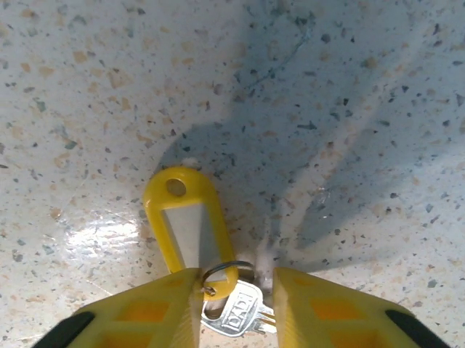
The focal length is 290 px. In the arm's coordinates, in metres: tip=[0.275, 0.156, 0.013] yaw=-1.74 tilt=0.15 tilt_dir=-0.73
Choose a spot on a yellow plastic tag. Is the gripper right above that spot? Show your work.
Yellow plastic tag: pixel (185, 224)
Spot straight below the gripper: (237, 277)
Offset right in the image: about -0.015 m
Offset up in the image: about 0.021 m
Image right, in the arm's axes = (cos(yaw), sin(yaw)) = (cos(-1.74), sin(-1.74)) = (-0.168, -0.986)
Image up, in the arm's axes = (-sin(yaw), cos(yaw)) = (0.986, -0.168)
Move = offset right * image right + offset up * image up = -0.015 * (-0.168, -0.986) + 0.021 * (0.986, -0.168) = (0.023, 0.011) m
Goal = tip + move = (0.275, 0.156) + (0.023, 0.011) = (0.298, 0.167) m
Distance to move = sqrt(0.023^2 + 0.011^2) = 0.025 m
Lined up (within 0.02 m)? 0.025 >= 0.02, so no
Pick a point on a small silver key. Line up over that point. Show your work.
Small silver key: pixel (236, 312)
Spot straight below the gripper: (237, 277)
Offset right in the image: about 0.000 m
Offset up in the image: about -0.017 m
Image right, in the arm's axes = (cos(yaw), sin(yaw)) = (cos(-1.74), sin(-1.74)) = (-0.168, -0.986)
Image up, in the arm's axes = (-sin(yaw), cos(yaw)) = (0.986, -0.168)
Move = offset right * image right + offset up * image up = 0.000 * (-0.168, -0.986) + (-0.017) * (0.986, -0.168) = (-0.017, 0.003) m
Goal = tip + move = (0.275, 0.156) + (-0.017, 0.003) = (0.258, 0.159) m
Distance to move = sqrt((-0.017)^2 + 0.003^2) = 0.017 m
Lined up before moving (within 0.02 m)? 0.017 < 0.02, so yes
